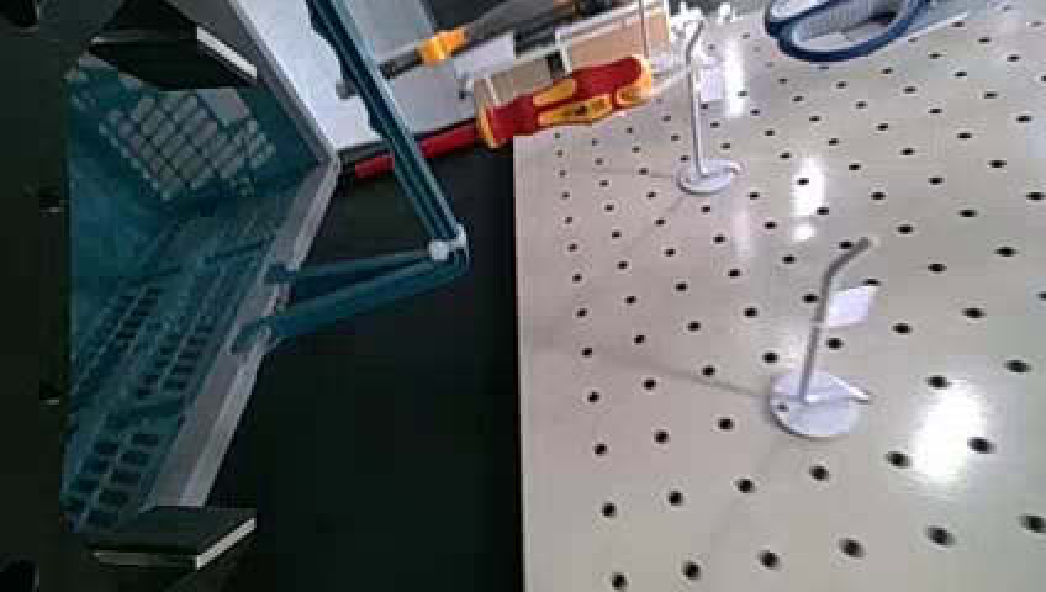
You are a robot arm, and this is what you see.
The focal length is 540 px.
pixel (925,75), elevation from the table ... 2.6 centimeters.
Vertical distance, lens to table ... 24.7 centimeters.
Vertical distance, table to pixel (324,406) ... 0.0 centimeters.
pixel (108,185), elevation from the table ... 13.7 centimeters.
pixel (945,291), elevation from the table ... 2.2 centimeters.
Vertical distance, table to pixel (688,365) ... 1.9 centimeters.
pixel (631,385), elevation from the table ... 1.8 centimeters.
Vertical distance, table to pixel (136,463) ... 9.8 centimeters.
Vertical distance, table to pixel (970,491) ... 2.0 centimeters.
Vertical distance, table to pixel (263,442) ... 0.0 centimeters.
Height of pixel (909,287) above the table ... 2.2 centimeters.
